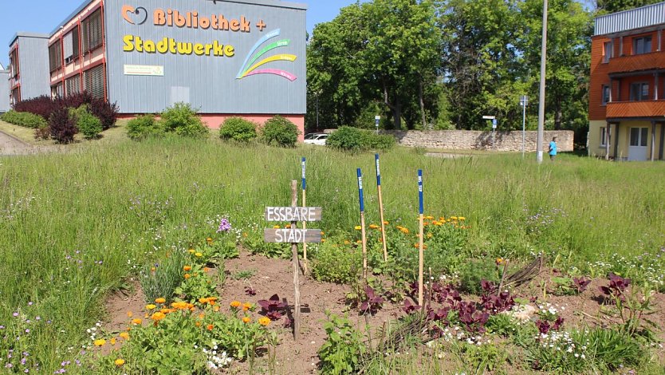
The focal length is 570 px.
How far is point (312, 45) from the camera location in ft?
185

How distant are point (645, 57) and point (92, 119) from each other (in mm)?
31870

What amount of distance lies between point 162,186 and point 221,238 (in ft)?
6.76

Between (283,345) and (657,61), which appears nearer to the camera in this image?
(283,345)

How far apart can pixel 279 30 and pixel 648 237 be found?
30.0m

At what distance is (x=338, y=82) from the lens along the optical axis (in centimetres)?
5569

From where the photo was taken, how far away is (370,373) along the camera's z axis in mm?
3996

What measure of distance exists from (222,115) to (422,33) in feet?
74.9

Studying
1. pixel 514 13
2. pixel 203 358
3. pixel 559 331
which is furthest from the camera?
pixel 514 13

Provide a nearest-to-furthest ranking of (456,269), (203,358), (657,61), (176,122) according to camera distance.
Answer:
(203,358)
(456,269)
(176,122)
(657,61)

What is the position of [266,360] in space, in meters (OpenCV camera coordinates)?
(-0.51, 1.33, 4.38)

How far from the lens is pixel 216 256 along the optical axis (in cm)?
644

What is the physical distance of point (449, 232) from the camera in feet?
23.9

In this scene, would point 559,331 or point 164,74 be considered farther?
point 164,74

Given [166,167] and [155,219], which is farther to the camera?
[166,167]

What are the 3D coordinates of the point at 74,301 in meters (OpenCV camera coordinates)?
(-2.18, 0.97, 4.80)

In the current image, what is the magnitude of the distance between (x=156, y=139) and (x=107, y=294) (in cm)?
1289

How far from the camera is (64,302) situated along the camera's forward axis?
4734mm

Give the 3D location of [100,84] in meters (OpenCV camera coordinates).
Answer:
(-12.92, -5.70, 31.55)

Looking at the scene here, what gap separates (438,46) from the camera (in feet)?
169

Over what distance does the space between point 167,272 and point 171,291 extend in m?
0.18

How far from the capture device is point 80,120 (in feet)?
83.8

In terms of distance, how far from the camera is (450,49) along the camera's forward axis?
2085 inches
